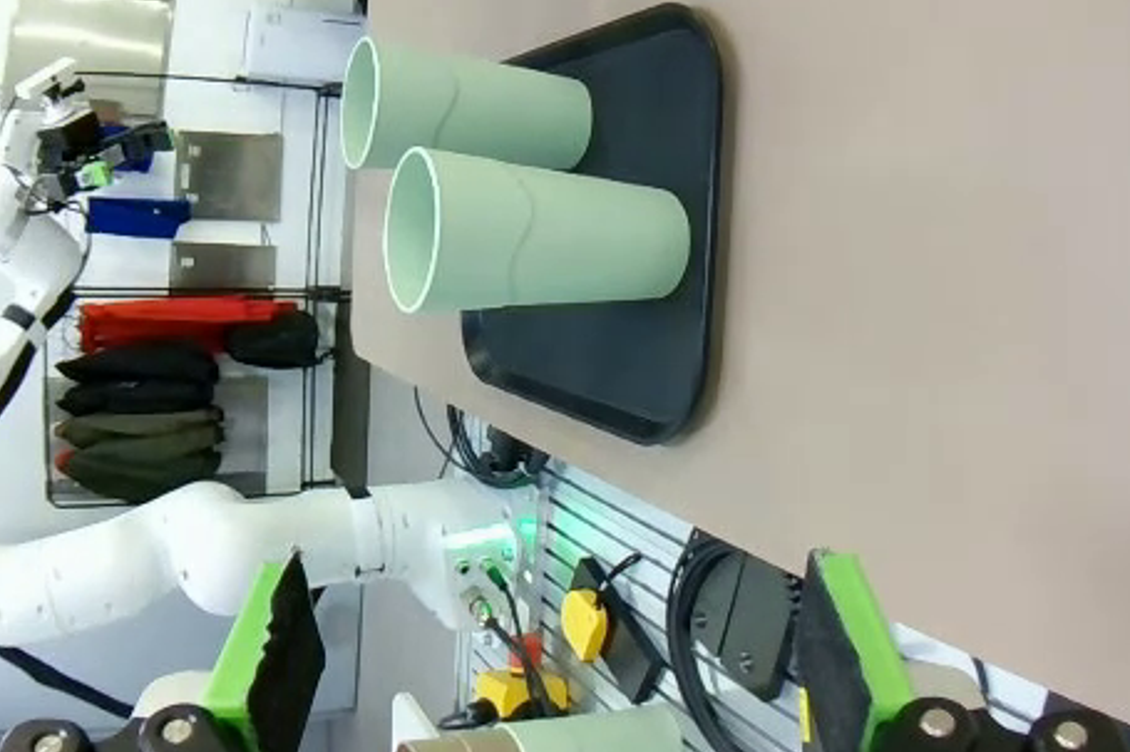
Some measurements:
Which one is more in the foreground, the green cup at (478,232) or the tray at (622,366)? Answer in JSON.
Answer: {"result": "green cup"}
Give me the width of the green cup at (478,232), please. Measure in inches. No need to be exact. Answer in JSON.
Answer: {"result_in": 3}
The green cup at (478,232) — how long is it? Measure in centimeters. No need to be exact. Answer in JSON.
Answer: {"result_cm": 17}
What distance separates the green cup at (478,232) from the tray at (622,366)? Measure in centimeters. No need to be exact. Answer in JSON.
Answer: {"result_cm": 17}
